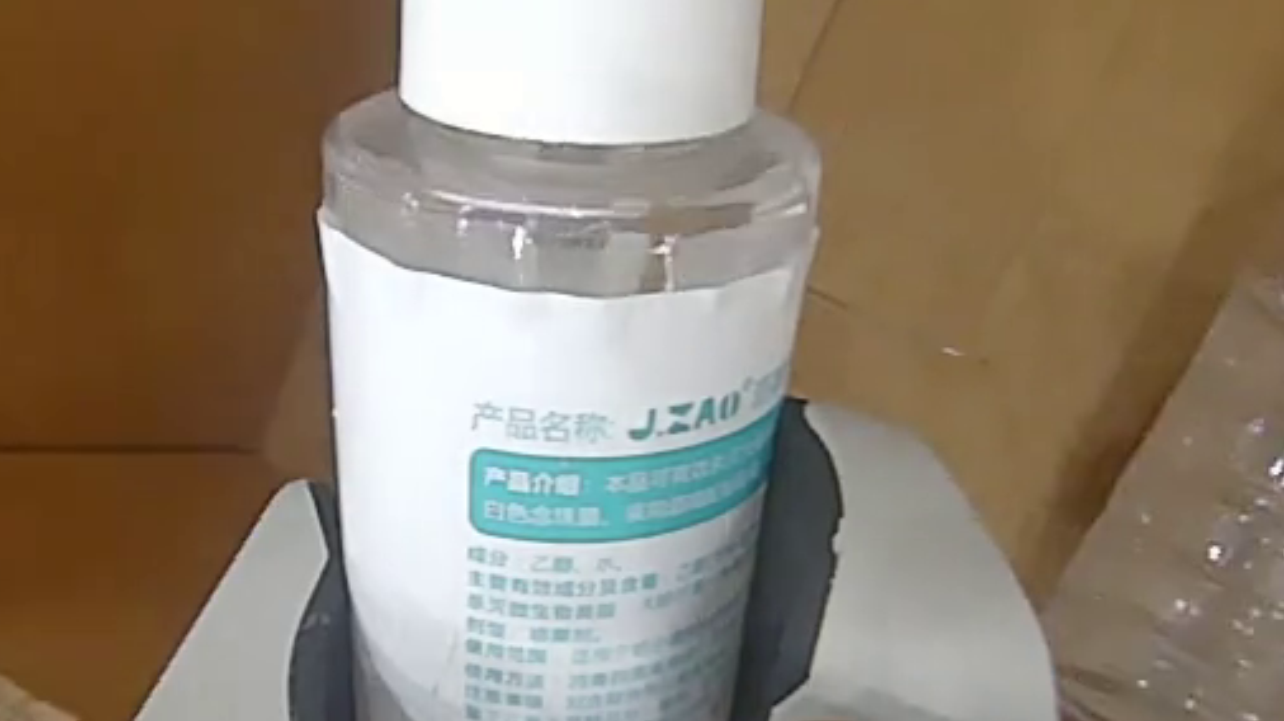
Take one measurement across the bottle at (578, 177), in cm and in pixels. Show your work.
True span ≈ 3.8 cm
Edge pixels: (326, 177), (815, 177)
Span in the image = 815 − 326 = 489 px
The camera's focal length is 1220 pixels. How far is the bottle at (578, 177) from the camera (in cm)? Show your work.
Depth = focal length × true span ÷ span in the image = 1220 × 3.8 ÷ 489 = 9.5 cm
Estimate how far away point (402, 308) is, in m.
0.093
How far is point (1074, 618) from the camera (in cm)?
20.9
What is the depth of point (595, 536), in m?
0.098
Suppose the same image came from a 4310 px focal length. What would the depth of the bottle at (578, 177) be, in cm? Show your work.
Depth = focal length × true span ÷ span in the image = 4310 × 3.8 ÷ 489 = 33.5 cm
